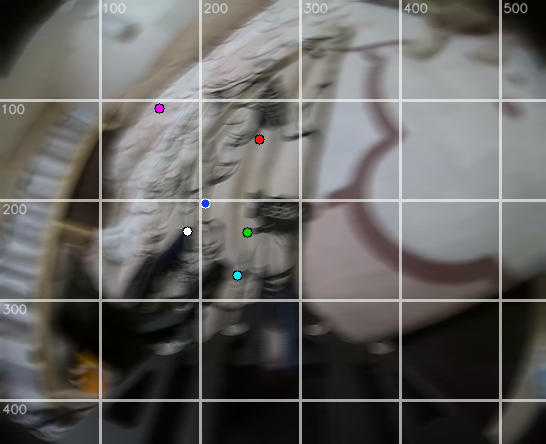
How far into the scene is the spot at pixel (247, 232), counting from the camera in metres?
Estimated at 0.126 m.

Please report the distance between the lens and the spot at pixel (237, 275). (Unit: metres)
It's about 0.126 m away.

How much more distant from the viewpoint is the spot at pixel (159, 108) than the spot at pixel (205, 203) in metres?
The gap is 0.426 m.

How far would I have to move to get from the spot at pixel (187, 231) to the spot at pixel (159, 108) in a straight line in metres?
~0.711 m

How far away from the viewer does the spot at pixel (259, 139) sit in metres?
Estimated at 0.143 m.

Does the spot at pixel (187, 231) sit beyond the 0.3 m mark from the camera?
no

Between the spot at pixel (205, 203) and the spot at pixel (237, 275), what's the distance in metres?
Around 0.071 m.

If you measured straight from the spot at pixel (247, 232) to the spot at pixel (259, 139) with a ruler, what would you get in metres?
About 0.070 m.

